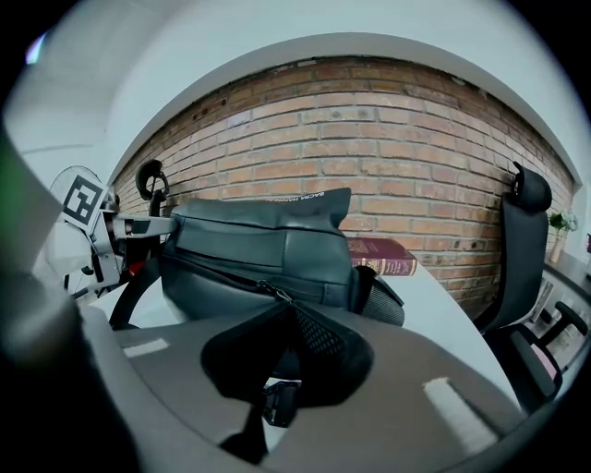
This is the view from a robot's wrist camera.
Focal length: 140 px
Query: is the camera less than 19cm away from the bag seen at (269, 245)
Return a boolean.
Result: True
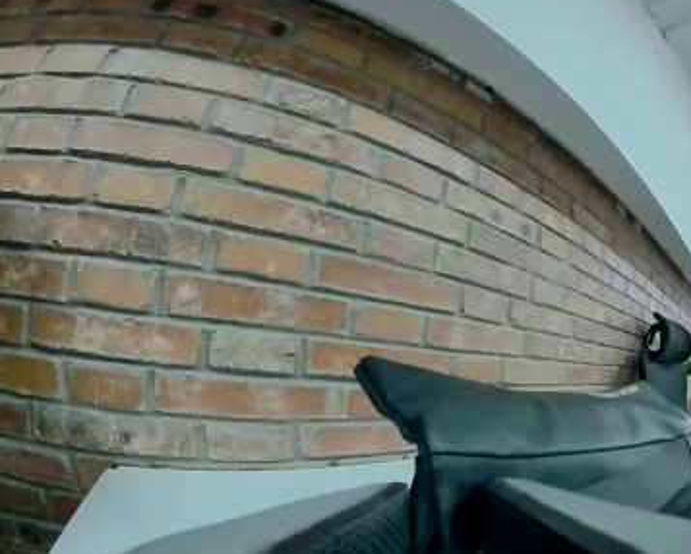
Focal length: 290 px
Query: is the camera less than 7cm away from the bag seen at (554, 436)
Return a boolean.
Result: False
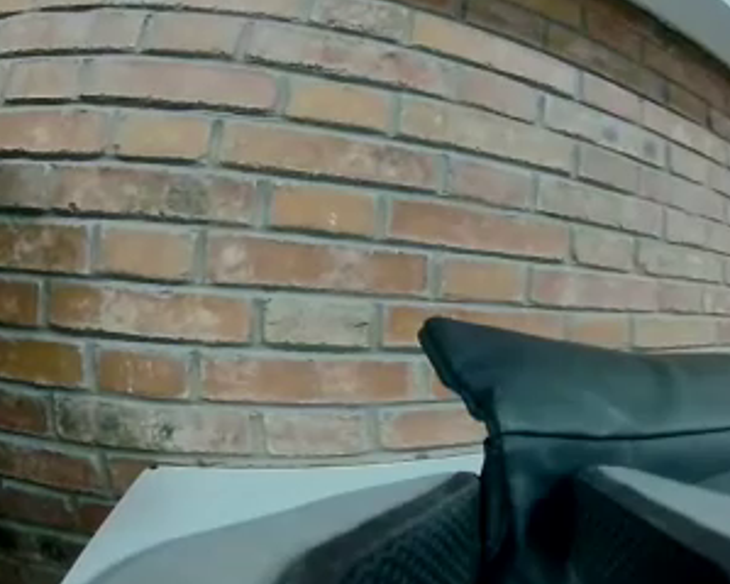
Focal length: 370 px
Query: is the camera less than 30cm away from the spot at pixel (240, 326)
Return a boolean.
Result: False
